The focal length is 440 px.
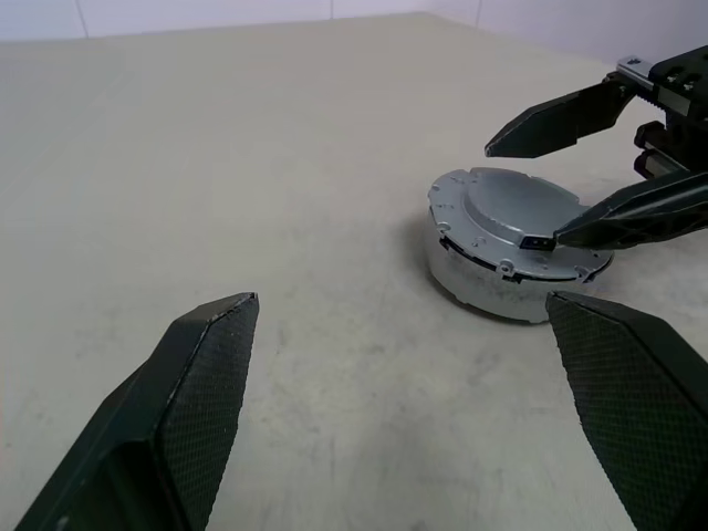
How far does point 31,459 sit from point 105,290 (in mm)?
81

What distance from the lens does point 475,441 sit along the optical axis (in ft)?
0.521

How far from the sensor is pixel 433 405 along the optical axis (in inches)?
6.67

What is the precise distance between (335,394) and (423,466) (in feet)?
0.136

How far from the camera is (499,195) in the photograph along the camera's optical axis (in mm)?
210

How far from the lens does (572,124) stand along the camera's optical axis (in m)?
0.210

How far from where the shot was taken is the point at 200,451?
6.8cm

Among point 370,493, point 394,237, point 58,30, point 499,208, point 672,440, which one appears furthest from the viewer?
point 58,30

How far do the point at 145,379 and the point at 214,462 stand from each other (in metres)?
0.020

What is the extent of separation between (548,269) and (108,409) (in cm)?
16.6

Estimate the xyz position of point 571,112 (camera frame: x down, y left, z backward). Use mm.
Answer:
(-75, -104, -208)

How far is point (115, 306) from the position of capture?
0.195 meters

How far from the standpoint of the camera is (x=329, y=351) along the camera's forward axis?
0.186 meters

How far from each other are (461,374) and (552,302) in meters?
0.088

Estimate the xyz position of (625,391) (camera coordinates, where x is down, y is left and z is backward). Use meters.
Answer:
(0.021, -0.046, -0.073)

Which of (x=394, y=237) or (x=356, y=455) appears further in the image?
(x=394, y=237)

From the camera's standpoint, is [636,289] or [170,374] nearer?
[170,374]

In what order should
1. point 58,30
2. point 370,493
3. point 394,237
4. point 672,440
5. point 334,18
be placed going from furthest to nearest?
point 334,18 > point 58,30 > point 394,237 > point 370,493 > point 672,440

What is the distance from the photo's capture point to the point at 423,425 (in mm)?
163

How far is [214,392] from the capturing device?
0.242 feet

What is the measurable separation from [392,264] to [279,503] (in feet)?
0.425

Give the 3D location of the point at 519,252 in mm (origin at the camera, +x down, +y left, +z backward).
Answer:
(-6, -70, -187)
